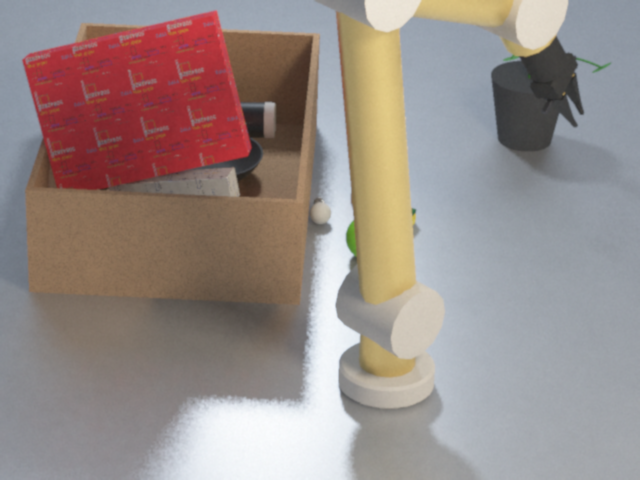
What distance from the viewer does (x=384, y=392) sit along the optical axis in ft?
9.855

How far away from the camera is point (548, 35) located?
2975 millimetres

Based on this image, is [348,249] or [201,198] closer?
[201,198]

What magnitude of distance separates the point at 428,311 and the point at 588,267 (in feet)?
1.560

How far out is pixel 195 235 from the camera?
3205 mm

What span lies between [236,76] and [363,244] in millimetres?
877

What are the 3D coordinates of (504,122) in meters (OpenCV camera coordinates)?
(0.308, -0.196, 3.698)

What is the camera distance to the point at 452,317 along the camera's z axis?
3.237 metres

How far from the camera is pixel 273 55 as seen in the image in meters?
3.707

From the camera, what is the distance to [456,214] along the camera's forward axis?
3513mm

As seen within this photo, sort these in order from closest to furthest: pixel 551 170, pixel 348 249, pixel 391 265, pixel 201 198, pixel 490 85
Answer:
pixel 391 265, pixel 201 198, pixel 348 249, pixel 551 170, pixel 490 85

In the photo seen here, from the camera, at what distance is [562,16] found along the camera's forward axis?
2980 mm

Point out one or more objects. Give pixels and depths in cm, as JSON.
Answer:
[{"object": "bulb", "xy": [320, 211], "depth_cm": 345.1}]

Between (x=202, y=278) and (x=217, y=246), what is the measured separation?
0.194 ft

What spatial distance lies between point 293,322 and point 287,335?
0.122ft

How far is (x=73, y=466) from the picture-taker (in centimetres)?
288.0

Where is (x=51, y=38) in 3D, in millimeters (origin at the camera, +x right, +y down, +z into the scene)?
(-492, -369, 4056)

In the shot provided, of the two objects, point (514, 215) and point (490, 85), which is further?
point (490, 85)
